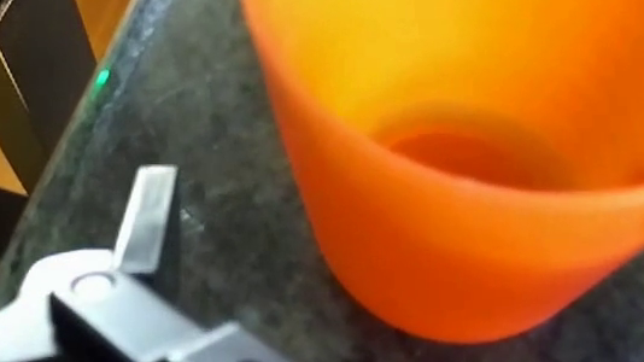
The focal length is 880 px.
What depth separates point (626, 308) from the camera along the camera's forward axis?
186 mm

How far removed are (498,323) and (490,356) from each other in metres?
0.019

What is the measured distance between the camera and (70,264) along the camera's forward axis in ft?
0.387

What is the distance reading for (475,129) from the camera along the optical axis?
19.6 cm

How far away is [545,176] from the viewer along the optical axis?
0.193 meters

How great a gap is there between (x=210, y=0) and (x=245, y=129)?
4.0 centimetres

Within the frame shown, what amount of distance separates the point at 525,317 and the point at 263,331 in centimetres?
5.2

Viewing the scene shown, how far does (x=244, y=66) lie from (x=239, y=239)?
4.5 cm

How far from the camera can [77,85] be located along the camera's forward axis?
729 mm

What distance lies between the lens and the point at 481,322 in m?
0.161

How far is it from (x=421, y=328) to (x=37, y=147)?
1.916ft

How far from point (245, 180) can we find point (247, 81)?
0.027m

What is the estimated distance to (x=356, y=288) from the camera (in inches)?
6.80

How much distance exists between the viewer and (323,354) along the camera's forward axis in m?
0.180

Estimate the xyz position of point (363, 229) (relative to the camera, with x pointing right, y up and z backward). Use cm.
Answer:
(0.6, -0.7, -13.3)

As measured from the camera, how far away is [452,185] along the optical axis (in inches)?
4.00

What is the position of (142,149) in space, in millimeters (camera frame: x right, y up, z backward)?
(-41, 7, -201)

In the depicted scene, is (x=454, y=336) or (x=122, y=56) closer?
(x=454, y=336)

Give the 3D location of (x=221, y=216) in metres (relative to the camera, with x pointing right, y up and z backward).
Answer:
(-0.022, -0.008, -0.194)

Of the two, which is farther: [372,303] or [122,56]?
[122,56]
